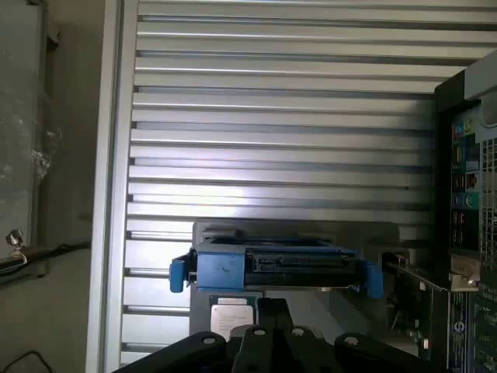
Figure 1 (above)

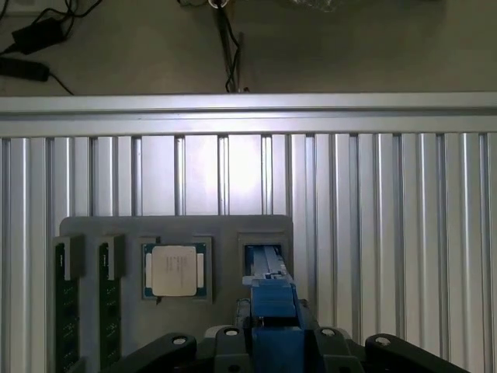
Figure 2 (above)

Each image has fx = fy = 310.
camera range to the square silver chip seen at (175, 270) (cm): 25.3
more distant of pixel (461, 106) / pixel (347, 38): pixel (347, 38)
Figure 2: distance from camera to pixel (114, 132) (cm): 27.6
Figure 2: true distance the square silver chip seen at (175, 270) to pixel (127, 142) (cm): 12.3
